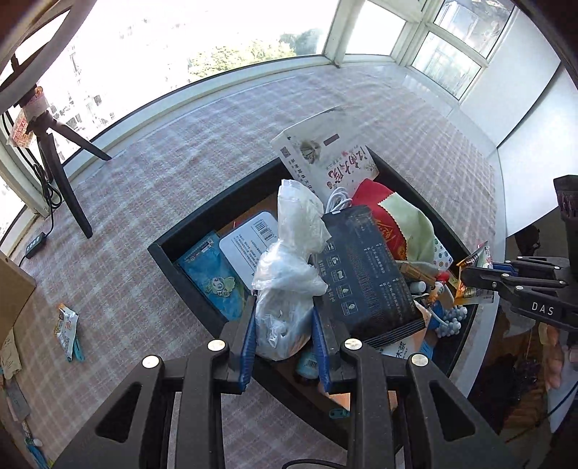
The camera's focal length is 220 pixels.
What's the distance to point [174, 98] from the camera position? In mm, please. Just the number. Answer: 304
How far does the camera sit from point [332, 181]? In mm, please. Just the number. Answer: 227
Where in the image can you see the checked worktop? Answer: [145, 173]
